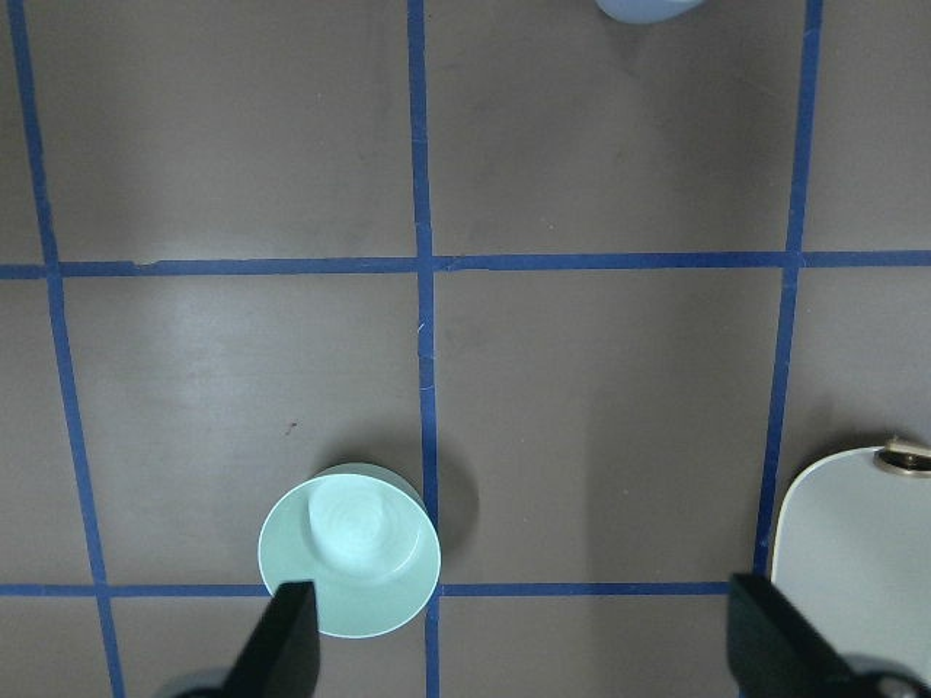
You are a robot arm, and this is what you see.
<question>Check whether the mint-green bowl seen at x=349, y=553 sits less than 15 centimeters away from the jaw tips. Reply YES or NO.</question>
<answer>NO</answer>
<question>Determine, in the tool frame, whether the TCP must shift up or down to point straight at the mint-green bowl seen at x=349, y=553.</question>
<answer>down</answer>
